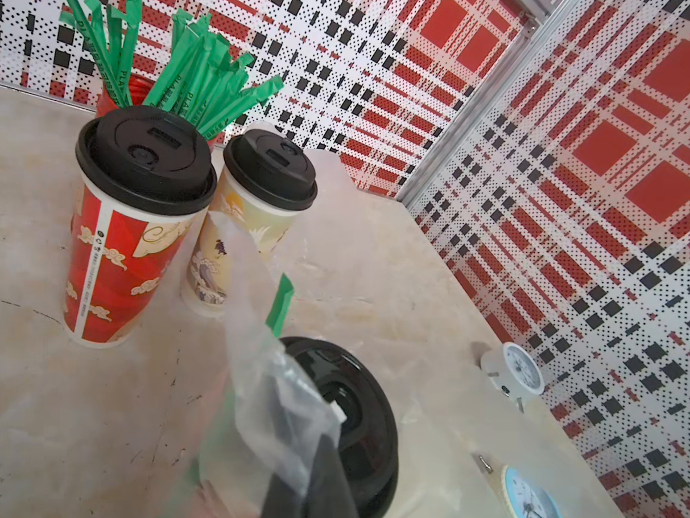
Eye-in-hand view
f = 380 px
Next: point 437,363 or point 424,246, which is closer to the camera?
Point 437,363, by the look of it.

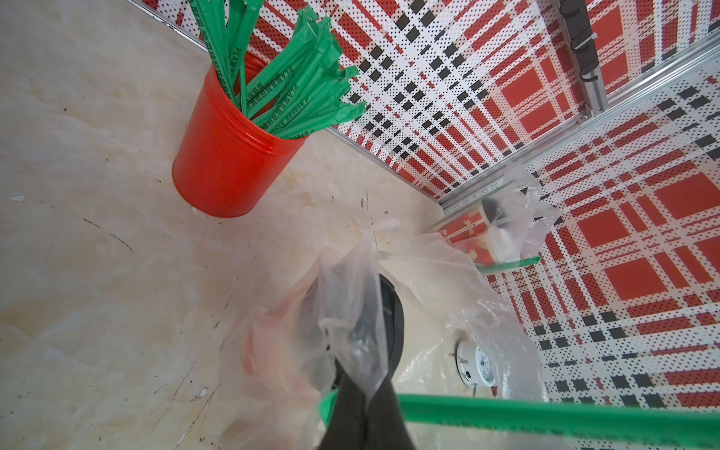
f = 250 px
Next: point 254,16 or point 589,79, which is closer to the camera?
Point 254,16, by the look of it.

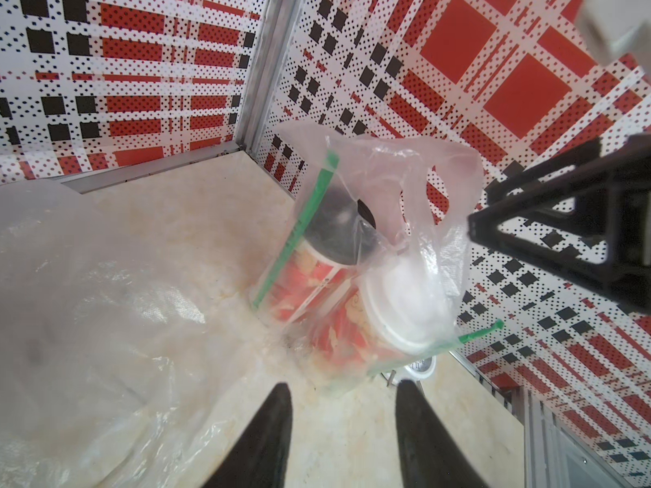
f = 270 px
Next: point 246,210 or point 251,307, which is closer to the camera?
Point 251,307, by the look of it.

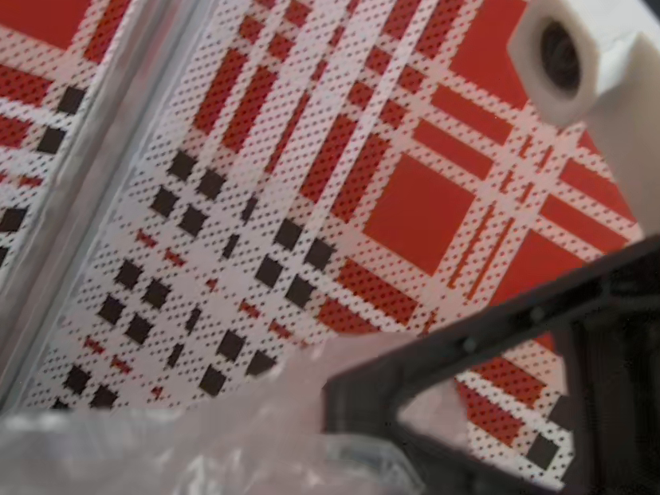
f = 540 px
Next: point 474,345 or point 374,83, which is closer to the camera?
Point 474,345, by the look of it.

